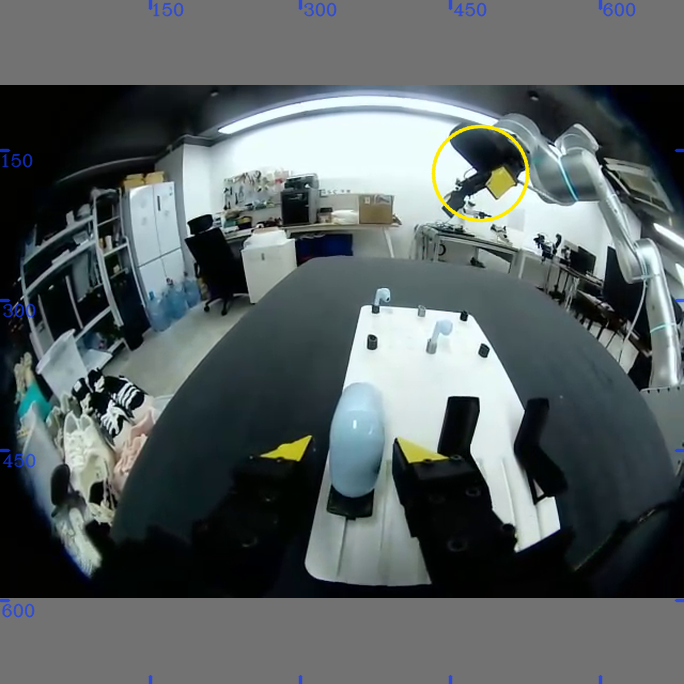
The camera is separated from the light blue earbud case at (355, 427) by 9 cm.
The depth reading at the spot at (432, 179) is 210 cm.
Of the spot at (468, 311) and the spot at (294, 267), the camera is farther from the spot at (294, 267).
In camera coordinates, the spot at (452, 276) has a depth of 47 cm.
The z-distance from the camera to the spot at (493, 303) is 36 cm.
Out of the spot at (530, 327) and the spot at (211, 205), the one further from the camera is the spot at (211, 205).
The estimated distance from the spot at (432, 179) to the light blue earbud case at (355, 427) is 315 cm.
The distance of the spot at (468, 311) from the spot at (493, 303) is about 9 cm.
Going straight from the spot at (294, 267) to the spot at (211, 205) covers 222 cm.
